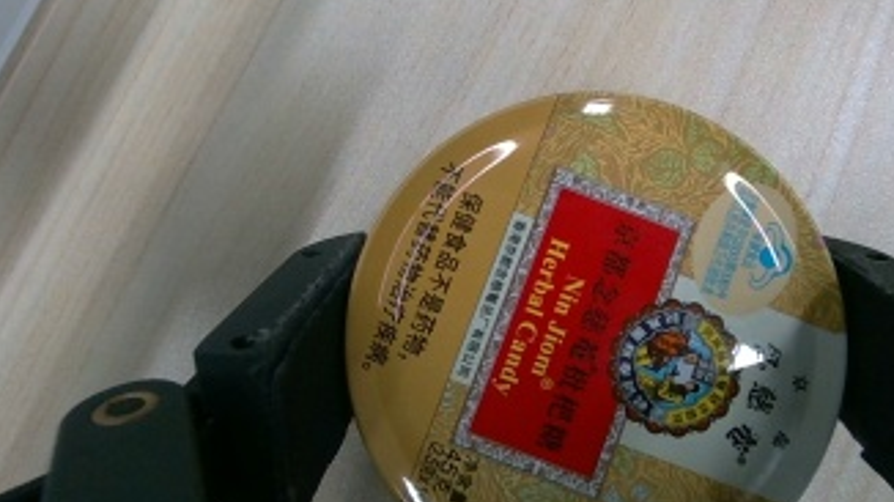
Roughly how long would you say the red label is?
[a] 0.032 meters [b] 0.051 meters [c] 0.081 meters [d] 0.127 meters
Answer: [a]
I'd like to know the width of the red label.
Answer: 0.013 meters
How far off is the red label from whoever took this picture?
[a] 0.075 meters [b] 0.161 meters [c] 0.035 meters [d] 0.346 meters
Answer: [a]
